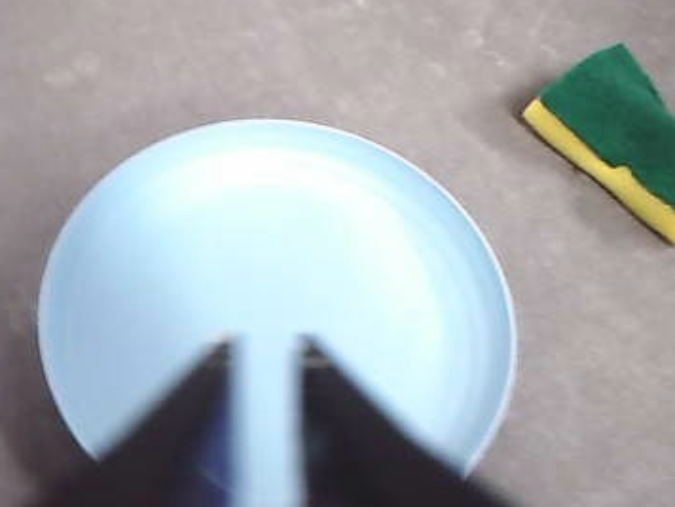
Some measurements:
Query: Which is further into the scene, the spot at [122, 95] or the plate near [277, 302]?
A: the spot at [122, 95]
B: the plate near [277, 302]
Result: A
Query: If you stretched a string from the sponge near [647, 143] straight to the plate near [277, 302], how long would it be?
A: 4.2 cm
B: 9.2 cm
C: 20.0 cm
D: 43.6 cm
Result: C
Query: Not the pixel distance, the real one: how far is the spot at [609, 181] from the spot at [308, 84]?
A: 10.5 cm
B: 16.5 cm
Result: B
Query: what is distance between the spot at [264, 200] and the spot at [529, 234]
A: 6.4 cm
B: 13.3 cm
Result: B
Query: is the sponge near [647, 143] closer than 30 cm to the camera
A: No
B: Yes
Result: A
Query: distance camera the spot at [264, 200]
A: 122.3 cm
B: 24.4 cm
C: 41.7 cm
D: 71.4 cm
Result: C
